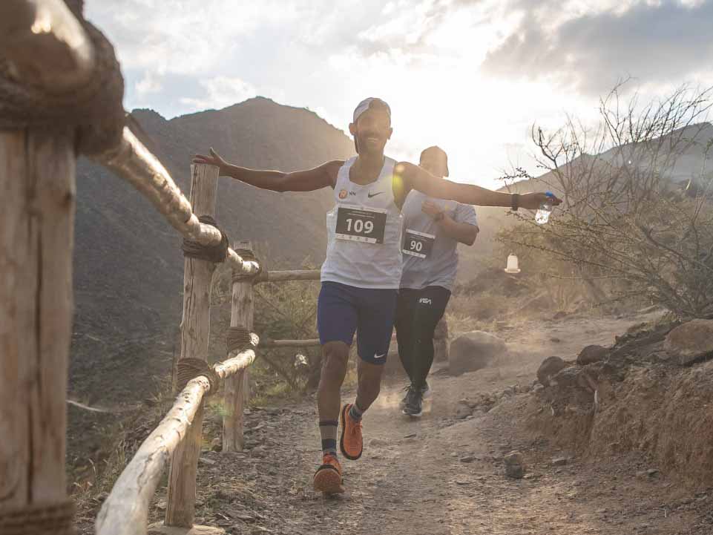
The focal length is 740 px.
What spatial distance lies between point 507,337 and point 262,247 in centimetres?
444

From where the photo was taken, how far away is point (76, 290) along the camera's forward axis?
122 ft

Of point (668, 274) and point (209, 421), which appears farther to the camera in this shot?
point (668, 274)

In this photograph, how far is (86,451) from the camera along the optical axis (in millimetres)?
15878

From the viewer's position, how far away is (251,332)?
5150 mm

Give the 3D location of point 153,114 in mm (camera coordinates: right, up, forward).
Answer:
(-16852, 12724, 60797)

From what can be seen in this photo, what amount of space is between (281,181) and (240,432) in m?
1.98

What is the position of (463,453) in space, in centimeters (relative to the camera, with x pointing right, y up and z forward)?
(74, -130, 520)

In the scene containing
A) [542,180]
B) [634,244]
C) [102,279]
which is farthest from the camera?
[102,279]

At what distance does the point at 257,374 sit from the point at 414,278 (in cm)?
519

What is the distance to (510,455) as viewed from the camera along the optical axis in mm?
4636

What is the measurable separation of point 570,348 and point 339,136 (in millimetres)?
71893

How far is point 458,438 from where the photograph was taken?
5.61 metres

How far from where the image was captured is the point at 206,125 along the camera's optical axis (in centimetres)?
6318

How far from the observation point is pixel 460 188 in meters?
3.93

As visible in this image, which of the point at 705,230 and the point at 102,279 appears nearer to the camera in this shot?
the point at 705,230

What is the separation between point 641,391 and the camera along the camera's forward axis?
4.35m

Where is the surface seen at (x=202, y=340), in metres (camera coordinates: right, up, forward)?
(-0.69, -0.32, 3.26)

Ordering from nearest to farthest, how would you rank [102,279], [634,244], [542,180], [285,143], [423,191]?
[423,191], [634,244], [542,180], [102,279], [285,143]

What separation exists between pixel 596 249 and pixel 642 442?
7.01 feet

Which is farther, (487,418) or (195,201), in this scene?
(487,418)

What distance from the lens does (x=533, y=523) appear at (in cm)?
364

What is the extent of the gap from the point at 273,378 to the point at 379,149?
6470mm
